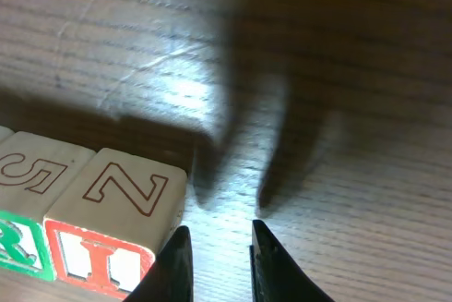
1. you need to point at the green block located at (2, 237) - up or down in your camera picture?
up
2. depth of the green block located at (2, 237)
Measure in metres.
~0.083 m
